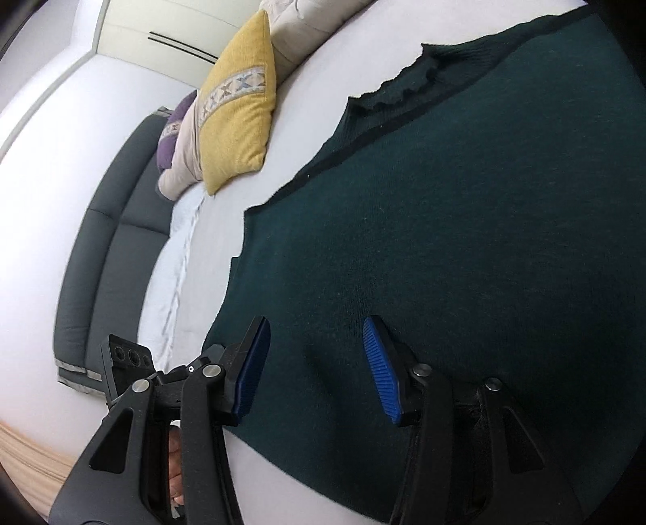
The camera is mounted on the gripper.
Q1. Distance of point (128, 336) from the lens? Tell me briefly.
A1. I'd say 1191 millimeters.

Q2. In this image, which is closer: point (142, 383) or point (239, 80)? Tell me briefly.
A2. It looks like point (142, 383) is nearer.

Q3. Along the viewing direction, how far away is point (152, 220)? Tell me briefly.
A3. It's roughly 1343 millimeters from the lens.

